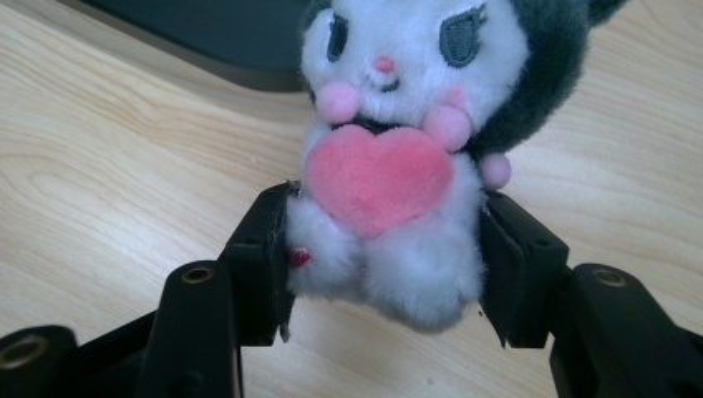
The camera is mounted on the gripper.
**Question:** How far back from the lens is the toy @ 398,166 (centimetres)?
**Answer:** 7.5

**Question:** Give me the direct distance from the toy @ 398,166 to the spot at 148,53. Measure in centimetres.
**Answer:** 18.6

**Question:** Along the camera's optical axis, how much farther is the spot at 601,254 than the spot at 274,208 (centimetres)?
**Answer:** 9.7

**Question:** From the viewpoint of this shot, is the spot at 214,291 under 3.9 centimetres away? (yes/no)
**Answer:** No

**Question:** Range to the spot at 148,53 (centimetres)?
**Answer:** 19.6

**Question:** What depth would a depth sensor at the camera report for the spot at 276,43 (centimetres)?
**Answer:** 19.1

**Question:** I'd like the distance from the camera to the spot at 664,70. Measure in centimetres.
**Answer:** 19.0

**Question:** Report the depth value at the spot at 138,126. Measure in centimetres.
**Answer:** 19.3

